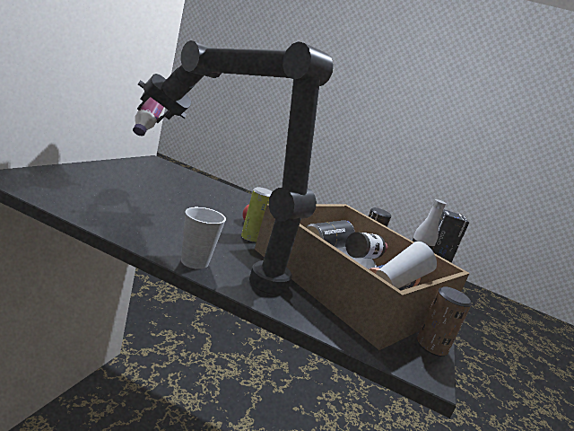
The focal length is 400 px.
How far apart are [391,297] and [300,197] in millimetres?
249

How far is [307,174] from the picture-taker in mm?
762

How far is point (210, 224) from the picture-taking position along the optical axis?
30.87 inches

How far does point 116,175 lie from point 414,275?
0.897 meters

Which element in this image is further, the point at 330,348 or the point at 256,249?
the point at 256,249

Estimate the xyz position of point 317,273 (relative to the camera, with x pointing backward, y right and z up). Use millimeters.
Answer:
(-834, 64, -122)

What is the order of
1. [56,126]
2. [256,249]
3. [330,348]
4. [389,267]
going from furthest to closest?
[56,126] → [256,249] → [389,267] → [330,348]

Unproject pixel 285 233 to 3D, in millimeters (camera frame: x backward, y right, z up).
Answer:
(-781, -2, -34)

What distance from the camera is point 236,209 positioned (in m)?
1.213

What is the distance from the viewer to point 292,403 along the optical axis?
5.844 feet

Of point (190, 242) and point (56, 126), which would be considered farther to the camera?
point (56, 126)

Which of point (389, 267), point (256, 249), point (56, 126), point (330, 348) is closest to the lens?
point (330, 348)

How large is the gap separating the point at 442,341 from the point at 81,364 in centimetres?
141.7

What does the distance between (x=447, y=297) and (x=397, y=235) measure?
1.014 ft

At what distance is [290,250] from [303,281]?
0.099 meters

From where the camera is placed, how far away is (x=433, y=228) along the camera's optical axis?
1.009m

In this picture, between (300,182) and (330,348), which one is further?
(300,182)

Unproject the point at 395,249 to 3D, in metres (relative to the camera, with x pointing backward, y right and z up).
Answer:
(-1.020, 0.285, -0.088)

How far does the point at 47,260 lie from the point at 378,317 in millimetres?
1036

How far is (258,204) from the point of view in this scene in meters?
0.981

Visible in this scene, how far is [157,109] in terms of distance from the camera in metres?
1.070

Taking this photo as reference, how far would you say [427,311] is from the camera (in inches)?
31.69

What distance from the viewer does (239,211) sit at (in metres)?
1.205
